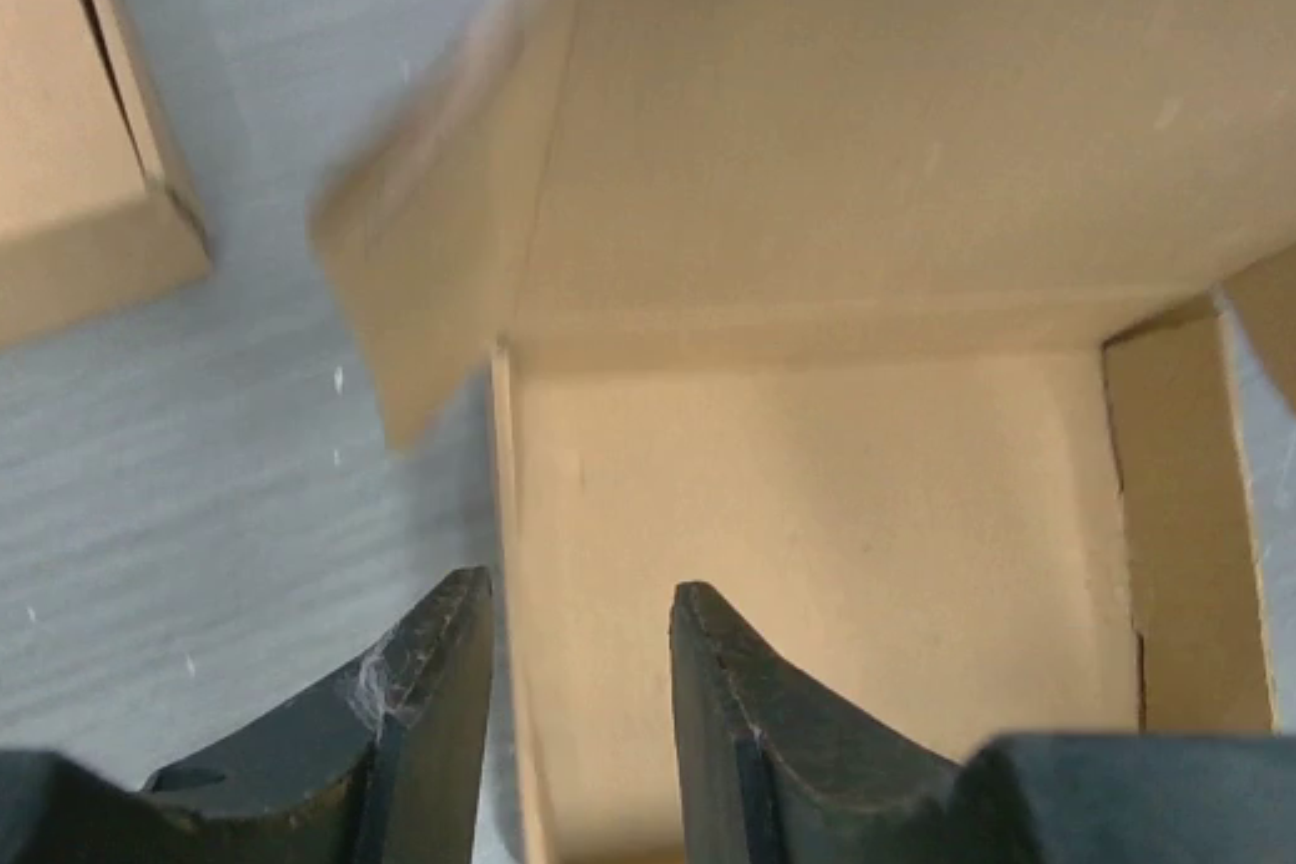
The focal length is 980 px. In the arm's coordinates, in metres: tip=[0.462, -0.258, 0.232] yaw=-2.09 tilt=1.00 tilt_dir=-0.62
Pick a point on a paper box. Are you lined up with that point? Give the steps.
Paper box: pixel (975, 213)
Where the gripper would land if it went straight down: (487, 582)
Gap right in the picture ≈ 0.118 m
Gap up in the picture ≈ 0.098 m
Picture right, in the arm's axes = (cos(yaw), sin(yaw)) = (cos(-2.09), sin(-2.09)) = (-0.496, -0.868)
Picture up, in the arm's axes = (-sin(yaw), cos(yaw)) = (0.868, -0.496)
Move = gap right × picture right + gap up × picture up = 0.118 × (-0.496, -0.868) + 0.098 × (0.868, -0.496) = (0.027, -0.151) m
Goal = tip + move = (0.462, -0.258) + (0.027, -0.151) = (0.489, -0.409) m
Length of the move = √(0.027² + (-0.151)²) = 0.153 m
Lined up (within 0.02 m)? 0.153 ≥ 0.02, so no
